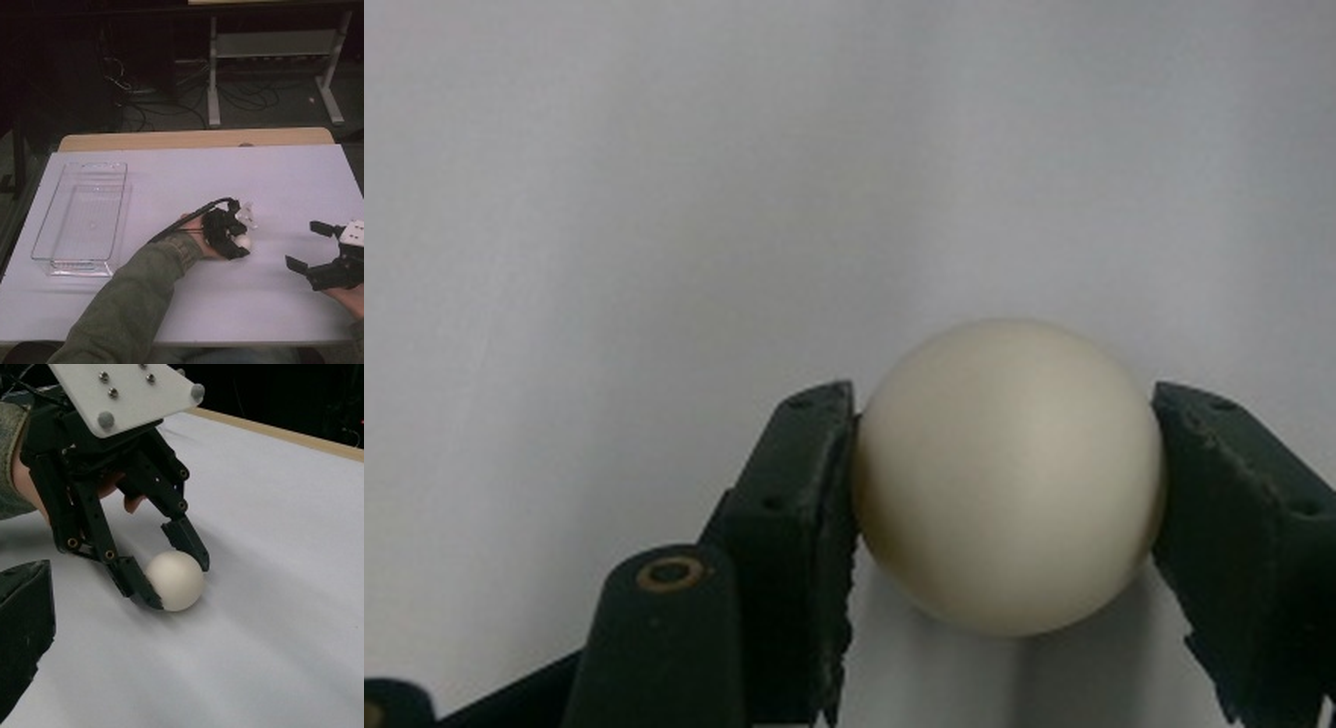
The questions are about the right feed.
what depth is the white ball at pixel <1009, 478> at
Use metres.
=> The depth is 0.076 m.
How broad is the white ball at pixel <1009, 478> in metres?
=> Maybe 0.034 m.
